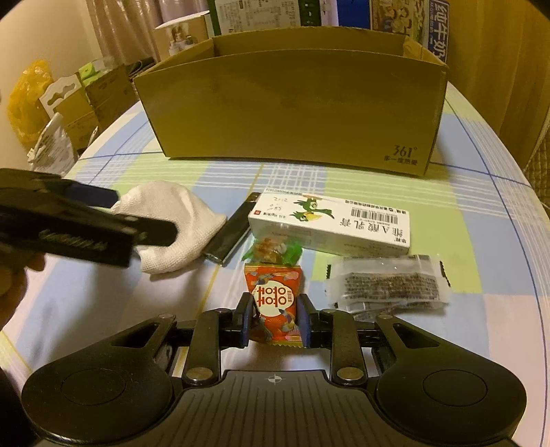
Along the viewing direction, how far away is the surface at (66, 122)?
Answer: 84.7 centimeters
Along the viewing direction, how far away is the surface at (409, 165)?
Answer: 24.3 centimeters
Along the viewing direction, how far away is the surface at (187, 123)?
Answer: 27.5 centimeters
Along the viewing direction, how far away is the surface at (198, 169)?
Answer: 30.6 centimeters
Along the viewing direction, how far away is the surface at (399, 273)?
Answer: 15.8 centimeters
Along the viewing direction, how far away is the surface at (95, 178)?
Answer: 34.2 centimeters
